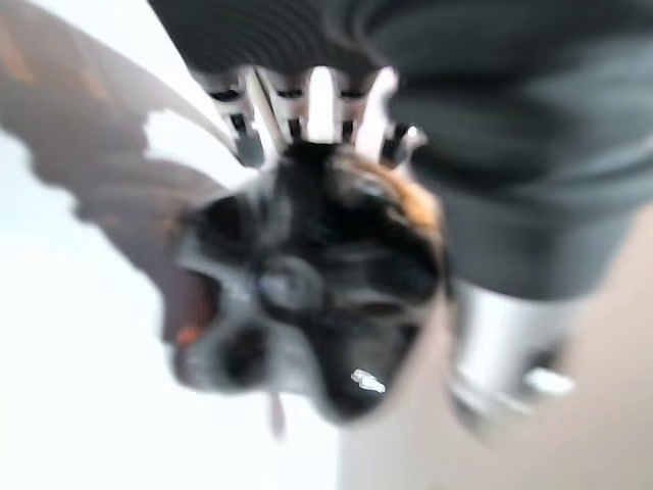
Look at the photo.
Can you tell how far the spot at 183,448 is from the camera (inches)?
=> 5.1 inches.
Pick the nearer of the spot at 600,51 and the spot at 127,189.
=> The closer one is the spot at 600,51.
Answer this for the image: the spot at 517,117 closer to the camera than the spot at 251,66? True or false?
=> true
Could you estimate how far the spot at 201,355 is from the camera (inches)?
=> Roughly 4.6 inches from the viewpoint.
